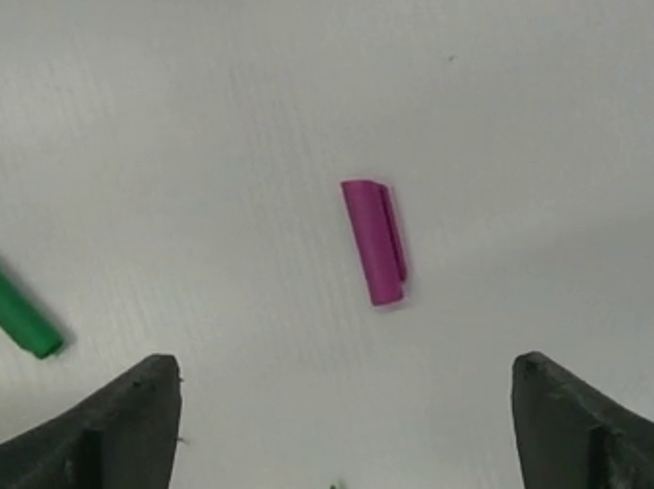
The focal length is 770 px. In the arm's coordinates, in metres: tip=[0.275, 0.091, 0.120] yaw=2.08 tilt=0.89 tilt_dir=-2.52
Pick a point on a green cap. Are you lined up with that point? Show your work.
Green cap: pixel (8, 307)
Where the gripper would land, going straight down: (391, 332)
Error right in the picture ≈ -0.131 m
Error up in the picture ≈ 0.009 m
Picture right, in the arm's axes = (cos(yaw), sin(yaw)) = (cos(2.08), sin(2.08)) = (-0.487, 0.873)
Picture up, in the arm's axes = (-sin(yaw), cos(yaw)) = (-0.873, -0.487)
Move = error right · picture right + error up · picture up = -0.131 · (-0.487, 0.873) + 0.009 · (-0.873, -0.487) = (0.056, -0.119) m
Goal = tip + move = (0.275, 0.091) + (0.056, -0.119) = (0.331, -0.028) m
Length of the move = √(0.056² + (-0.119)²) = 0.132 m
Lined up (within 0.02 m)? 0.132 ≥ 0.02, so no
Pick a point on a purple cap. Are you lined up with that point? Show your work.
Purple cap: pixel (369, 206)
Where the gripper would land, going straight down: (391, 332)
Error right in the picture ≈ -0.007 m
Error up in the picture ≈ 0.041 m
Picture right, in the arm's axes = (cos(yaw), sin(yaw)) = (cos(2.08), sin(2.08)) = (-0.487, 0.873)
Picture up, in the arm's axes = (-sin(yaw), cos(yaw)) = (-0.873, -0.487)
Move = error right · picture right + error up · picture up = -0.007 · (-0.487, 0.873) + 0.041 · (-0.873, -0.487) = (-0.032, -0.026) m
Goal = tip + move = (0.275, 0.091) + (-0.032, -0.026) = (0.243, 0.065) m
Length of the move = √((-0.032)² + (-0.026)²) = 0.041 m
Lined up (within 0.02 m)? 0.041 ≥ 0.02, so no
